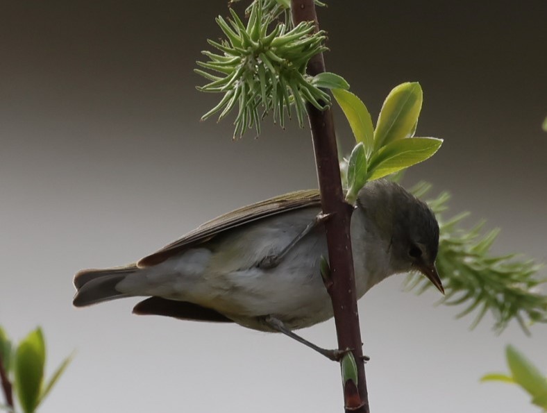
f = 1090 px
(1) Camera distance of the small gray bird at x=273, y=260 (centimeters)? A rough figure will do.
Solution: It's about 31 cm away.
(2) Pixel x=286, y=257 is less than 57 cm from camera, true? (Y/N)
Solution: Y
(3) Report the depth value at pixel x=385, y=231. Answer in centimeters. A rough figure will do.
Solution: 33 cm from the camera.
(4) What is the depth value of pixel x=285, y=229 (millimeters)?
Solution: Its depth is about 319 mm.
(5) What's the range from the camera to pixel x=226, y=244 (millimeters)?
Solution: Around 321 mm.
